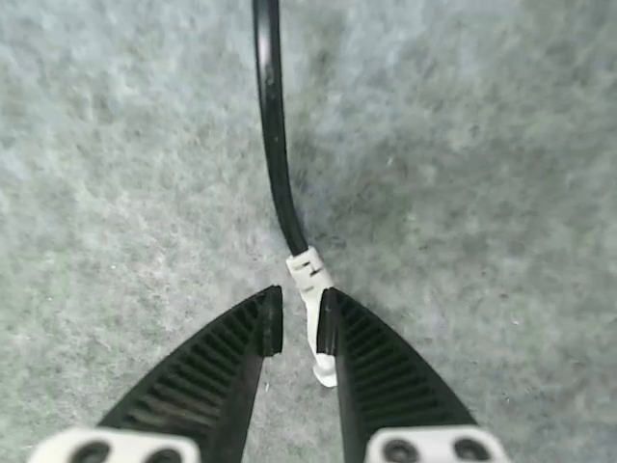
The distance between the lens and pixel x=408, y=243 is 13 cm.
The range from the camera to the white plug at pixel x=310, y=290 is 13 cm.
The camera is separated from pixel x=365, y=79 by 11 cm.
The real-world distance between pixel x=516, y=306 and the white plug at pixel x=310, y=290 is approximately 6 cm.
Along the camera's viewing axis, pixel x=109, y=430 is 7 cm out.
